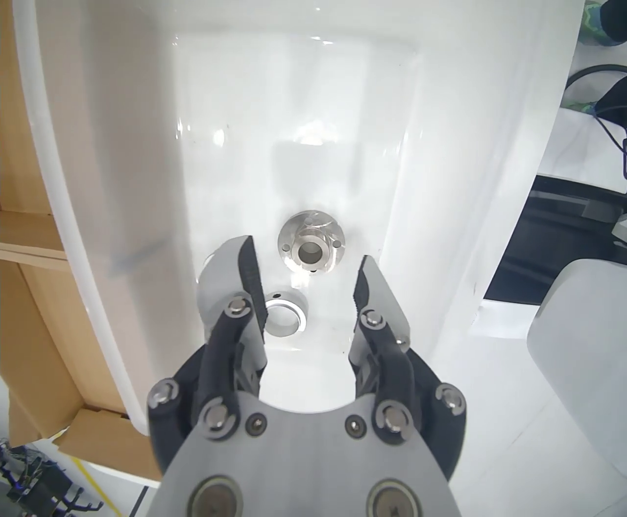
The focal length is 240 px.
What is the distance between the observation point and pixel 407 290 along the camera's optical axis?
0.215m

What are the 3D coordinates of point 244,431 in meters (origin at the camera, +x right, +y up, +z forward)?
(-0.015, -0.043, 0.057)

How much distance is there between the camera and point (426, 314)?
0.733 feet

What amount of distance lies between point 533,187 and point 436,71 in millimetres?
548

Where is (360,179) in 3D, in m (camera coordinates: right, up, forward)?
(0.042, 0.063, 0.180)

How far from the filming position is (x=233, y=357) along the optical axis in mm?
75

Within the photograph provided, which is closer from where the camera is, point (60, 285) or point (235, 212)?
point (235, 212)

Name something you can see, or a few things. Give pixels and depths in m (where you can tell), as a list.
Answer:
- metal ring (286, 318)
- metal flanged hub (311, 246): 0.187 m
- shallow white tray (441, 147): 0.167 m

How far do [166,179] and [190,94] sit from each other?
2.51 inches

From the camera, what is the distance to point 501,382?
1.145m

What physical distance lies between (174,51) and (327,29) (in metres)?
0.105

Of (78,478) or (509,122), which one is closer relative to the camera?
(509,122)

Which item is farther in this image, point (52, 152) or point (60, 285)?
point (60, 285)

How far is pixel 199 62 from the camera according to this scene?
15.5 centimetres

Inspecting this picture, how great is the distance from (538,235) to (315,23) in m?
0.678

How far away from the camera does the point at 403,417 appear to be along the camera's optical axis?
0.057m

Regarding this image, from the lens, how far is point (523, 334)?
0.640 meters

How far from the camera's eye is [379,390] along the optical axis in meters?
0.066
